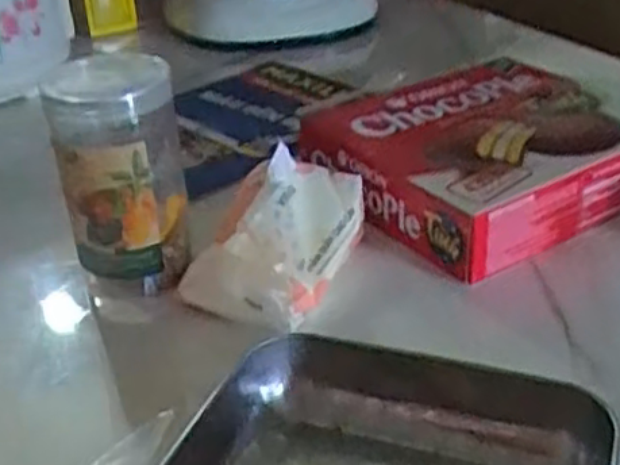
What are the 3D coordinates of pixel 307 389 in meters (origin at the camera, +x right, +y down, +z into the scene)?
(-0.001, 0.087, 0.470)

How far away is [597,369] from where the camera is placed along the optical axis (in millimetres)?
520

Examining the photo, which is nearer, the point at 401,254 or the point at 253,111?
the point at 401,254

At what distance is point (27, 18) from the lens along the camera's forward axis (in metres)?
0.895

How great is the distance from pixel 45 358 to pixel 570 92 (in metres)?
0.474

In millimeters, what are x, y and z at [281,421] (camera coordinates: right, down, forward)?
(-16, 103, 465)

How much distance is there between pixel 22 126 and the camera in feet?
3.149

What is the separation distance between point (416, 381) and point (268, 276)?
13.9 cm

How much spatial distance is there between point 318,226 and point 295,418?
16.7 cm

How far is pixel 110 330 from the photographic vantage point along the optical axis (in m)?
0.620

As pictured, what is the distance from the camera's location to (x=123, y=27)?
3.892 feet

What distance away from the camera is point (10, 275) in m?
0.641

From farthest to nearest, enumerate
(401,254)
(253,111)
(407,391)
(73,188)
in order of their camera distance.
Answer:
1. (253,111)
2. (401,254)
3. (73,188)
4. (407,391)

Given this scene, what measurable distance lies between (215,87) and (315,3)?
16.8 centimetres

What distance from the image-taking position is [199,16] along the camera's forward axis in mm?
1099

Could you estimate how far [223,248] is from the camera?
555mm

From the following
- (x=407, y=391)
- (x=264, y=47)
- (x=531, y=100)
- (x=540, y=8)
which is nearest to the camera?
(x=407, y=391)

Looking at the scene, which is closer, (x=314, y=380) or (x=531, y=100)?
(x=314, y=380)

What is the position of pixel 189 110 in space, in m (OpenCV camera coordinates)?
(-0.128, -0.130, 0.902)

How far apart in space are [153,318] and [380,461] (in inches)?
8.84

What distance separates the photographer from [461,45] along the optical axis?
4.057 ft

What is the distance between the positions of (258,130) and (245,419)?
447 millimetres

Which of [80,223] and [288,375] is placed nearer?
[288,375]
